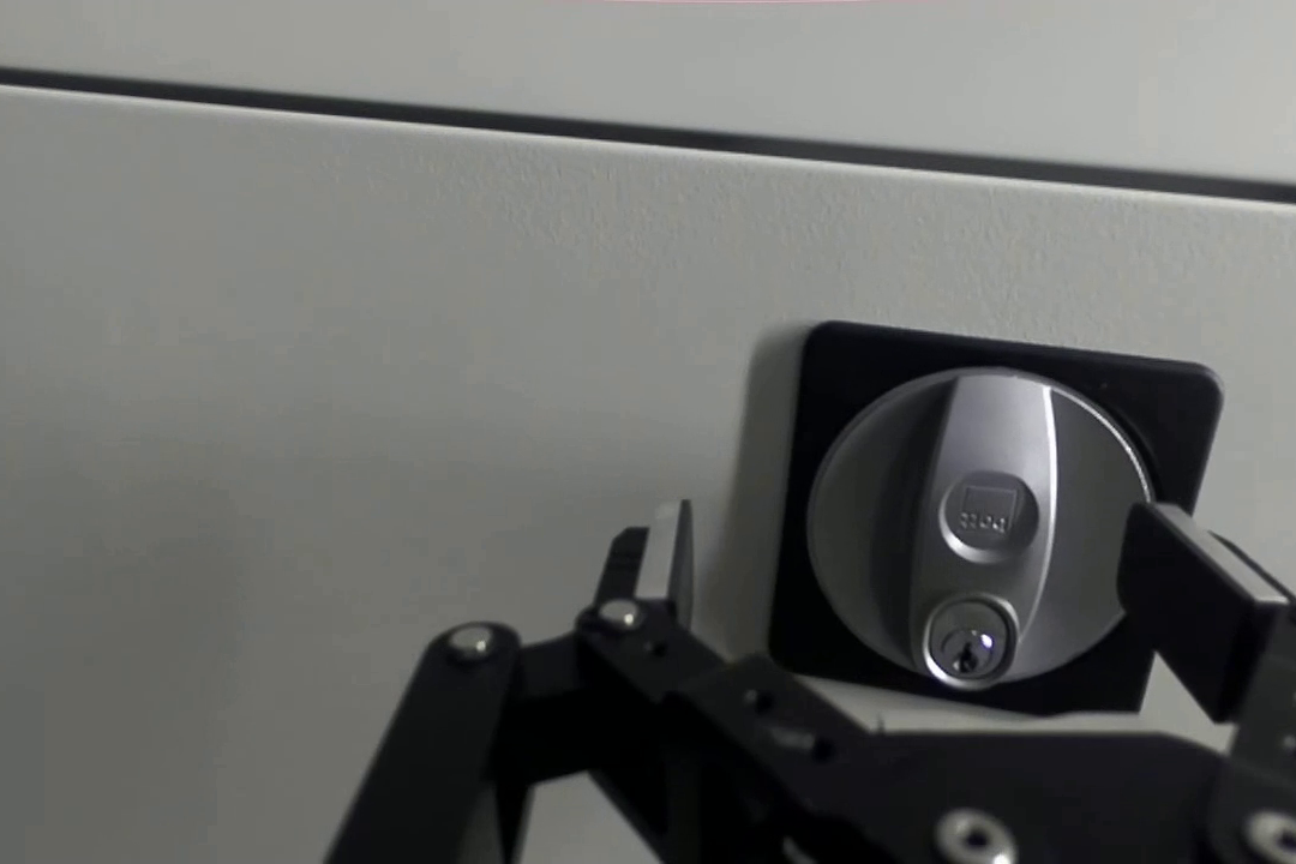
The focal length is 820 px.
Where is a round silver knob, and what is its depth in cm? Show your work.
Pixel: (995, 450)
Endpoints: (934, 678), (1012, 370)
Size in pixels = sqrt((1012 - 934)^2 + (678 - 370)^2) = 318 px
Physical size: about 7.2 cm
Distance from the camera = focal length * physical size / size in pixels = 820 * 7.2 / 318 = 18.6 cm
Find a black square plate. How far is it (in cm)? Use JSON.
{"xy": [1158, 390], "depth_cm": 18.1}
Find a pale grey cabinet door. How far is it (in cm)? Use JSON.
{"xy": [347, 360], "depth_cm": 21.6}
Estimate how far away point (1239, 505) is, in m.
0.188
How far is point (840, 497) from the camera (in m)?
0.195
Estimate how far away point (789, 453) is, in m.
0.200
